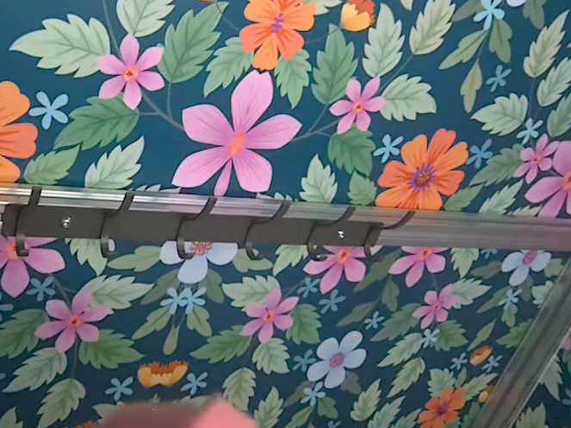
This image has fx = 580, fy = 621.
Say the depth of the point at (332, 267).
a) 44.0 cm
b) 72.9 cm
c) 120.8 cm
b
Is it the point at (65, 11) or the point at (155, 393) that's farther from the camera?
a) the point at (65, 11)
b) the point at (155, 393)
b
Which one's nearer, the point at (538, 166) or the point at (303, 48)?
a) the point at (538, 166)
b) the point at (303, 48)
b
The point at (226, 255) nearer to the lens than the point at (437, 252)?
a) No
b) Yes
b
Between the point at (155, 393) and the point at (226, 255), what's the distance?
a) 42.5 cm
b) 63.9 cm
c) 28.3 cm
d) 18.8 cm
d
